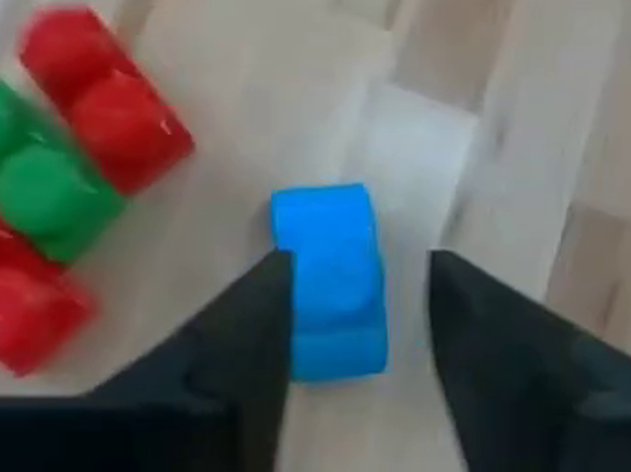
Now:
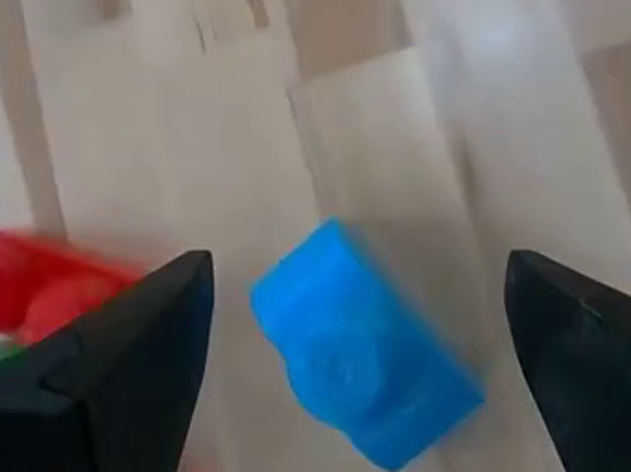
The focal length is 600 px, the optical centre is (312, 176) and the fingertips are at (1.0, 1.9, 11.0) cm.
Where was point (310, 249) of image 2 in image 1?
[337, 194]
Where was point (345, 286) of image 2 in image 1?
[352, 234]
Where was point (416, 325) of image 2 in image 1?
[383, 291]
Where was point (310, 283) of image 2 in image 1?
[327, 215]
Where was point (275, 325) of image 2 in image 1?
[288, 229]
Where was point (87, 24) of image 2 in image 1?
out of view
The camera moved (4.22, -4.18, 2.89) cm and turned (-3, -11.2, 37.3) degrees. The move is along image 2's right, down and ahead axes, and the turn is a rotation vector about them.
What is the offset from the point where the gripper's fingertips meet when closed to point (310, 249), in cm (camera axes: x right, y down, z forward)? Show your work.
Match in image 1: (337, 194)
Lens distortion: small
With the camera's turn undone = (337, 194) rotated by (3, 11.2, -37.3) degrees = (445, 108)
Shift in y = 108 - 249 = -141 px
Pixels from centre = 108 - 176 = -68 px
Depth = (focal length * move down - pixels from centre * move ahead) / shift = (600 * (-4.18) - (-68) * 2.89) / (-141) = (-2508 - (-196.52)) / (-141) = -2311.48 / (-141) = 16.4 cm
Right of the camera = (x - centre x) * depth / focal length = (310 - 312) * 16.4 / 600 = -0.1 cm
Down from the camera = (y - centre y) * depth / focal length = (249 - 176) * 16.4 / 600 = 2.0 cm
From the fingertips = (right, down, depth) - fingertips = (-0.1, 2.0, 16.4) - (1.0, 1.9, 11.0) = (-1.1, 0.1, 5.4) cm
Between the fingers? no
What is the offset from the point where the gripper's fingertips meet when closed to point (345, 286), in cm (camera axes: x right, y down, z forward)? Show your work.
Match in image 1: (352, 234)
Lens distortion: small
With the camera's turn undone = (352, 234) rotated by (3, 11.2, -37.3) degrees = (483, 131)
Shift in y = 131 - 286 = -155 px
Pixels from centre = 131 - 176 = -45 px
Depth = (focal length * move down - pixels from centre * move ahead) / shift = (600 * (-4.18) - (-45) * 2.89) / (-155) = (-2508 - (-130.05)) / (-155) = -2377.95 / (-155) = 15.3 cm
Right of the camera = (x - centre x) * depth / focal length = (345 - 312) * 15.3 / 600 = 0.8 cm
Down from the camera = (y - centre y) * depth / focal length = (286 - 176) * 15.3 / 600 = 2.8 cm
From the fingertips = (right, down, depth) - fingertips = (0.8, 2.8, 15.3) - (1.0, 1.9, 11.0) = (-0.2, 0.9, 4.3) cm
Between the fingers? no
